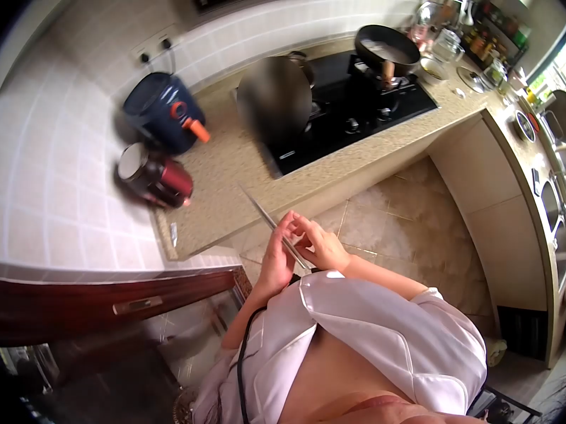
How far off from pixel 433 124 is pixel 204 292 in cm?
125.7

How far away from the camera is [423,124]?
67.0cm

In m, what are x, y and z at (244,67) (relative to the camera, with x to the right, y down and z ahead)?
(-0.167, -0.597, 0.756)

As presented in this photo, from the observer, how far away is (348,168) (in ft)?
2.182

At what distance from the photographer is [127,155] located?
1.554 ft

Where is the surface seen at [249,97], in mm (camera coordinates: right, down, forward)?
(-124, -403, 689)

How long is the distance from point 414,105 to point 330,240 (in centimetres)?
86.6

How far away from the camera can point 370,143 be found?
2.197 feet

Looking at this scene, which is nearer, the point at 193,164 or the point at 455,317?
the point at 455,317

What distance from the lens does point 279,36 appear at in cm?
67.9

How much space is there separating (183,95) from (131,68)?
0.880 feet

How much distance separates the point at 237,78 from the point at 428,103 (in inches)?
34.85

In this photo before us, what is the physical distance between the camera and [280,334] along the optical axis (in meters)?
0.257

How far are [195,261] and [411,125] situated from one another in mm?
998

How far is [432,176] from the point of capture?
1518 millimetres

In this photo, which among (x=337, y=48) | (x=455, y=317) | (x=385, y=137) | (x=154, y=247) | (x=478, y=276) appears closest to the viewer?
(x=455, y=317)

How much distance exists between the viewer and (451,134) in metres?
1.108

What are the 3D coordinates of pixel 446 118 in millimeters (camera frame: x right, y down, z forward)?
(671, -387, 655)

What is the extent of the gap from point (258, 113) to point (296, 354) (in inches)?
26.93

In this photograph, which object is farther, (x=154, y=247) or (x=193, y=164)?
(x=193, y=164)

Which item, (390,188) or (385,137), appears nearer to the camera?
(385,137)

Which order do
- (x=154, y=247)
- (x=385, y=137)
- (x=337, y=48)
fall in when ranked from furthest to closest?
(x=337, y=48) > (x=385, y=137) > (x=154, y=247)

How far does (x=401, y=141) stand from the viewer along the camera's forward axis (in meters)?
0.668
